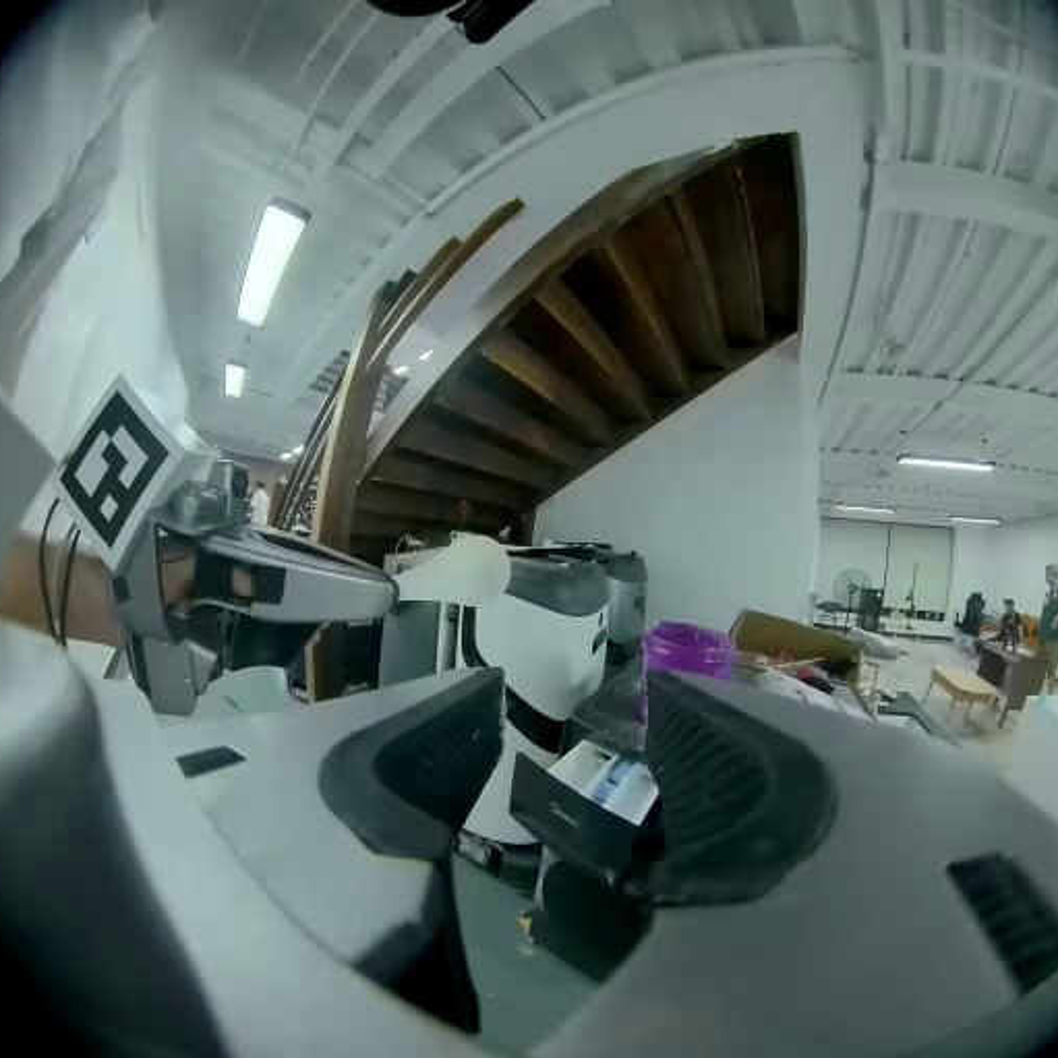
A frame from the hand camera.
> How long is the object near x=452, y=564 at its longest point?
6.5 cm
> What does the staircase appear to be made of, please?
Dark brown wood
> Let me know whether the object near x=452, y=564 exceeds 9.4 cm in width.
no
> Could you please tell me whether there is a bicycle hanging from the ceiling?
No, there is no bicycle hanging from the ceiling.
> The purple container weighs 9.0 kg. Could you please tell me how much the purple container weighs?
The purple container weighs 9.0 kg.
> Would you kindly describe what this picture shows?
A wide-angle view from between dark gripper pads shows a large indoor workspace with robotic equipment, a purple container, an open black box and a staircase seen from below.
